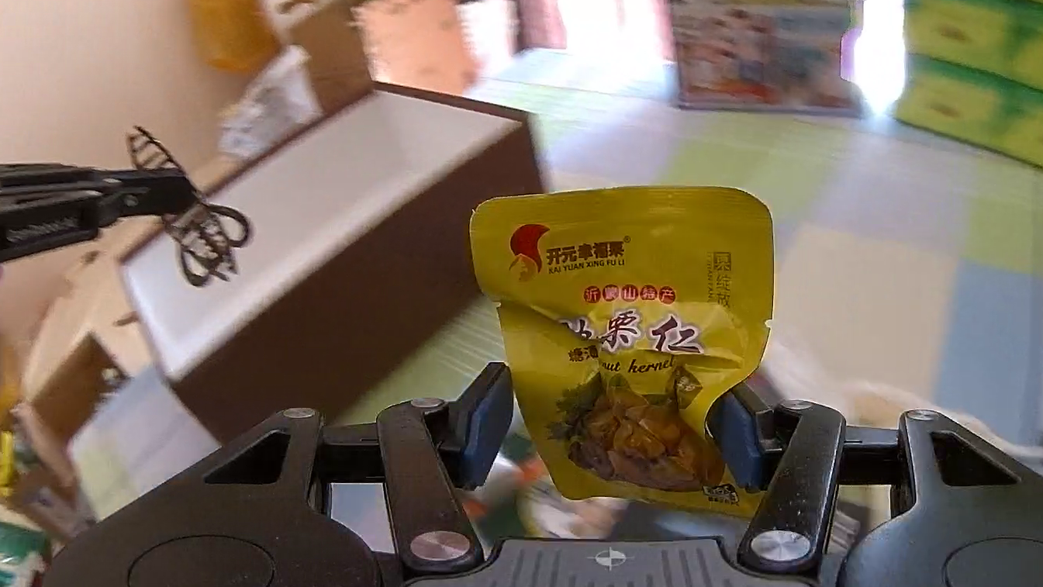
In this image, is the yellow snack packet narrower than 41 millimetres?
Nope.

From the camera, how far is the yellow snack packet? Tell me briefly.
Close to 117 millimetres.

